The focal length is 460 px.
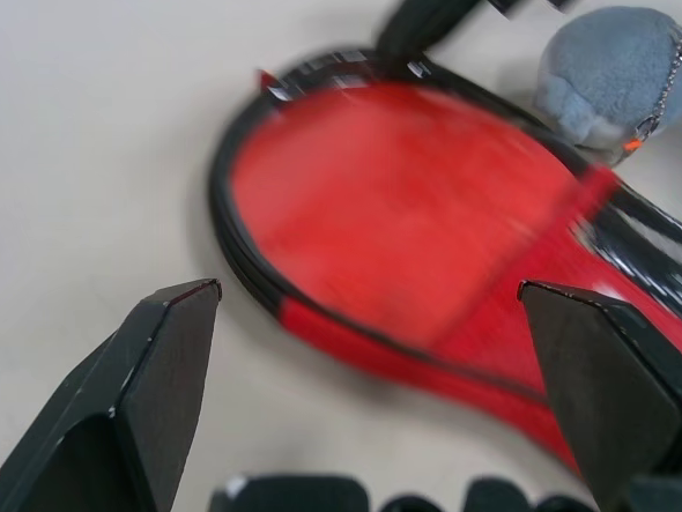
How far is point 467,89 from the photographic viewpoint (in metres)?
0.26

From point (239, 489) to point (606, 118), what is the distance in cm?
27.0

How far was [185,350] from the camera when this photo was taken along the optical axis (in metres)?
0.08

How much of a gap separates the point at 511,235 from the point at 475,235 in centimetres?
1.7

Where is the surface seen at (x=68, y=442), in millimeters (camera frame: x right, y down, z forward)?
(-34, 23, 55)

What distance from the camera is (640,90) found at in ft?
0.80

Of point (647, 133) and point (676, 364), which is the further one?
point (647, 133)

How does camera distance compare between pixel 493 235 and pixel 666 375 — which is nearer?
pixel 666 375

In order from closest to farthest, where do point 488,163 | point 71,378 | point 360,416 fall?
1. point 71,378
2. point 360,416
3. point 488,163

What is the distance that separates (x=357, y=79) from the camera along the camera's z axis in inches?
10.04

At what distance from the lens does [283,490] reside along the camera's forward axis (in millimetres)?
56

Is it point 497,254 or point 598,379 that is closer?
point 598,379

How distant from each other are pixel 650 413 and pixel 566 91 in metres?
0.23

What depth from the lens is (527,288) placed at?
105 millimetres

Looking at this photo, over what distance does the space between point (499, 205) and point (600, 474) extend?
163 millimetres

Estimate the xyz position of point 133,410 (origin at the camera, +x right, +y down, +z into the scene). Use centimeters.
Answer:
(-2.8, 2.1, 6.0)

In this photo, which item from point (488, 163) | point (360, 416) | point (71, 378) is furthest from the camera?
point (488, 163)

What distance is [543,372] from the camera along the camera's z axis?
9.5 cm

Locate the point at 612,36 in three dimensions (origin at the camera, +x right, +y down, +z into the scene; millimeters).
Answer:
(148, -120, 247)

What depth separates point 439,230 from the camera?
0.21m

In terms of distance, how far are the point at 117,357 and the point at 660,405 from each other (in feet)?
0.25

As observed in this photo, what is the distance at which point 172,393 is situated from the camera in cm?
7.3
